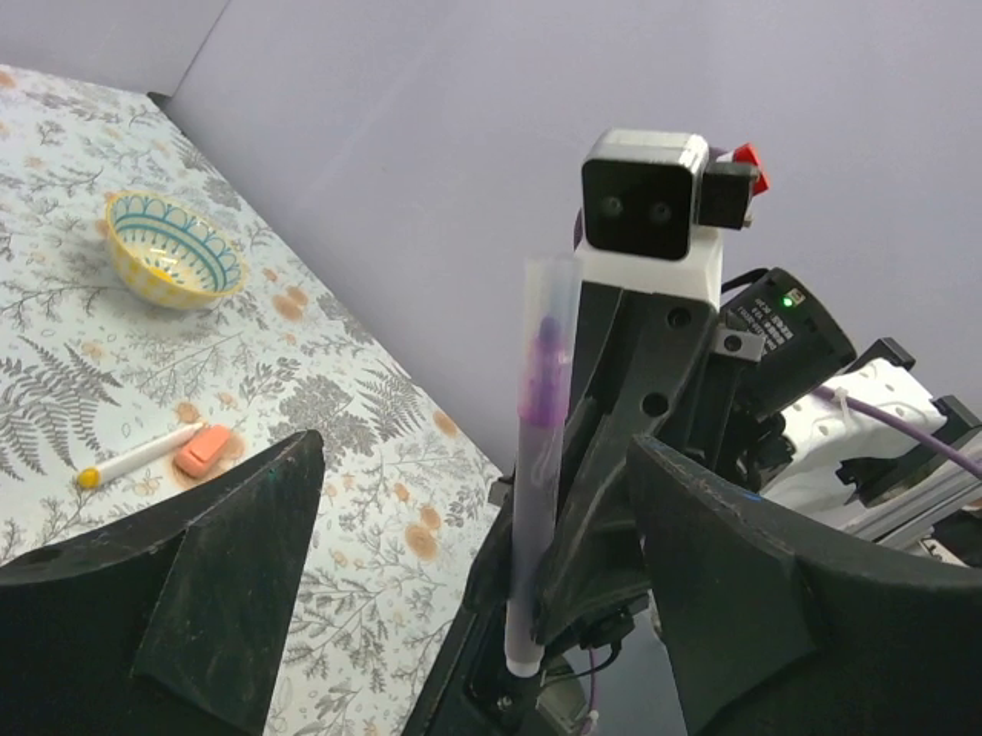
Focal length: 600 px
Which way should I push the yellow cap at (86, 479) to get it farther from the purple pen at (554, 279): right or left, from the camera's view?

left

If I want a cropped picture showing the purple pen at (554, 279) without the yellow cap at (86, 479), should I cut from the left or right side?

left

Is the claim 'the yellow cap at (86, 479) is nearer the camera than the purple pen at (554, 279)' false?

yes

A robot must reject the incorrect claim about distance to the camera. Which does it reject: the yellow cap at (86, 479) is nearer or the purple pen at (554, 279) is nearer?

the yellow cap is nearer

If the screen darkens row by row starting at the top, which of the yellow cap at (86, 479) or the purple pen at (554, 279) goes dark first?

the purple pen

